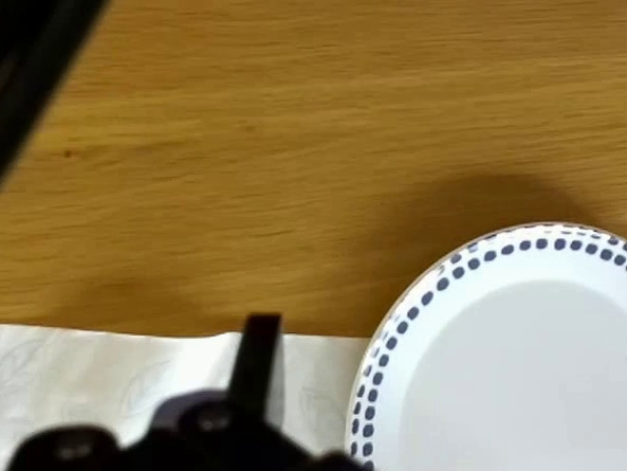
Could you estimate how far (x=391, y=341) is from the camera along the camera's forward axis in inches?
18.40

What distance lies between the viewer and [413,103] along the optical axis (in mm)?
473

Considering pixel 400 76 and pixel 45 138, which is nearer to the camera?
pixel 45 138

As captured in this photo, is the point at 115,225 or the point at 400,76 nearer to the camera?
the point at 115,225

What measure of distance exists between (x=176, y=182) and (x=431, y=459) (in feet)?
0.763

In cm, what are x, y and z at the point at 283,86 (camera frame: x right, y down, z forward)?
(-1.7, -8.7, 45.5)

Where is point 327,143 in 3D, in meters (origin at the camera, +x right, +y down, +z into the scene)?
(0.008, -0.054, 0.462)

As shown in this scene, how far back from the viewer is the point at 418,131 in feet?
1.556

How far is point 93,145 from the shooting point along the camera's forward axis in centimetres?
43.2

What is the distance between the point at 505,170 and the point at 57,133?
267mm

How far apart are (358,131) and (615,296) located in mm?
204

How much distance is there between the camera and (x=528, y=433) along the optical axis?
495 millimetres

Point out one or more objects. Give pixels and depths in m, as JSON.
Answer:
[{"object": "white napkin", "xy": [85, 381], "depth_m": 0.433}, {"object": "white plate", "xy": [551, 402], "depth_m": 0.498}]

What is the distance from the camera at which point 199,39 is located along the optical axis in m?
0.444

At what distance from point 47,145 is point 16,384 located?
13.1cm

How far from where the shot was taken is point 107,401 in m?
0.436

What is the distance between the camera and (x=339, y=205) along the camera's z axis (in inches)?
18.29

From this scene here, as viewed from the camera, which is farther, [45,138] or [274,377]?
[45,138]
